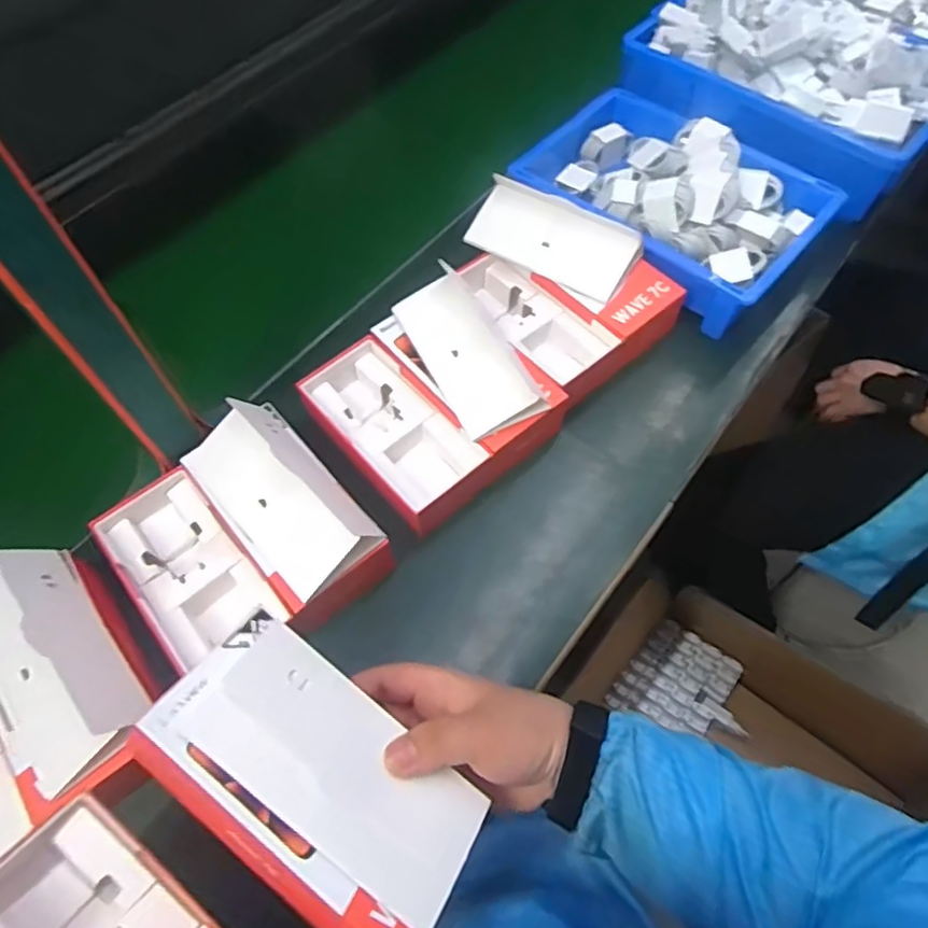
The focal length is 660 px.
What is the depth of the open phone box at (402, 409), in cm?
60.4
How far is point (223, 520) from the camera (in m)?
0.484
